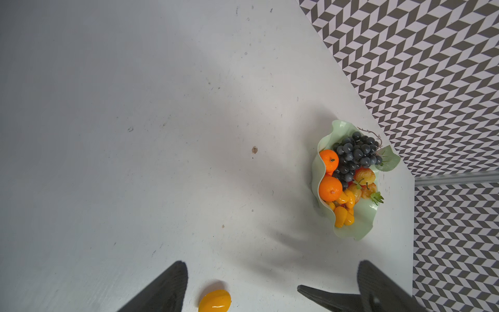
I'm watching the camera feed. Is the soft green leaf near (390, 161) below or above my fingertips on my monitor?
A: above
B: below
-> A
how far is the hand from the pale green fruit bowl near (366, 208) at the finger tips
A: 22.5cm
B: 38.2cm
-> B
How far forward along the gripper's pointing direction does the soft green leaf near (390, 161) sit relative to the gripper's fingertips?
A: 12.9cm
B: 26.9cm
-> B
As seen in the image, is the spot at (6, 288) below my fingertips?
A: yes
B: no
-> A
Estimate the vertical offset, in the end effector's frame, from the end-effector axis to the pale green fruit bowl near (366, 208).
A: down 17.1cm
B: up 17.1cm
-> A
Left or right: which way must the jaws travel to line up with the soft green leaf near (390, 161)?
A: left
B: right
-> B
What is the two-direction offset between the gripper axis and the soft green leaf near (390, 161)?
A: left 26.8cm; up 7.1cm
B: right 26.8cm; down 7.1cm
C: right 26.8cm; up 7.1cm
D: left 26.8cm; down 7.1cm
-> B
